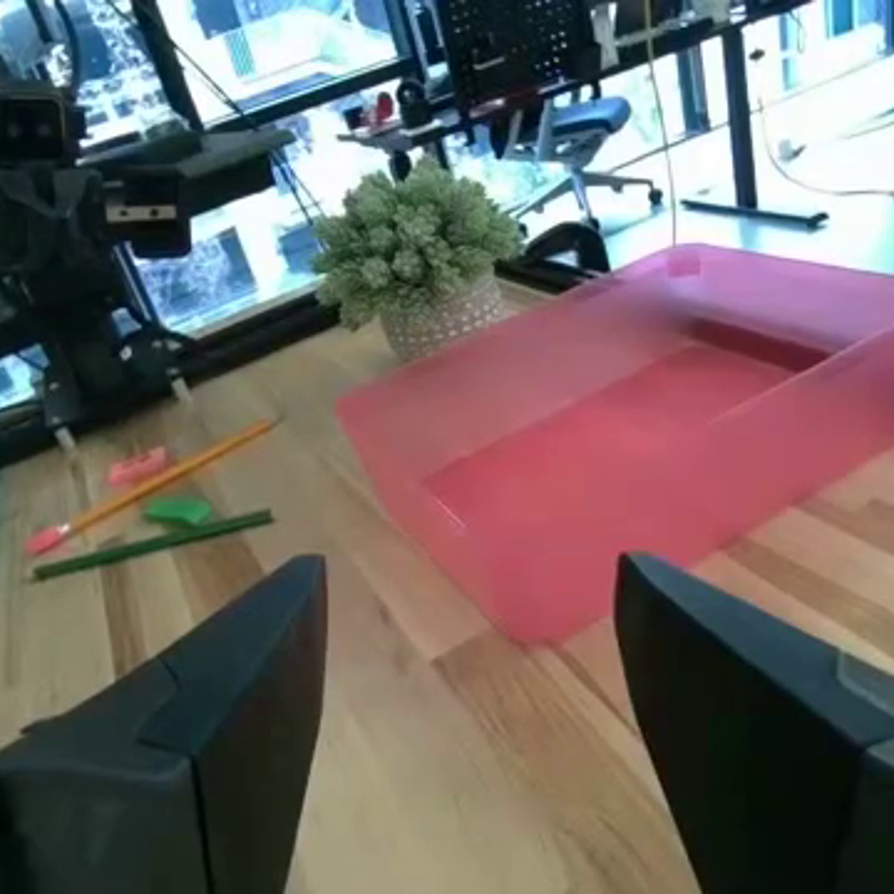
> Would moving the gripper 20 cm in its pointing direction leave it still before the green pencil located at [254, 520]?
[A] No
[B] Yes
[B] Yes
> Would moving the gripper 81 cm in its pointing direction leave it still before the pink plastic bin located at [619, 425]?
[A] No
[B] Yes
[A] No
> In image terms, is the pink plastic bin located at [619, 425] left of the end effector?
[A] Yes
[B] No
[B] No
> Which way is the green pencil located at [254, 520] from the fingertips, left or right, and how far?
[A] left by 10.3 cm
[B] right by 10.3 cm
[A] left by 10.3 cm
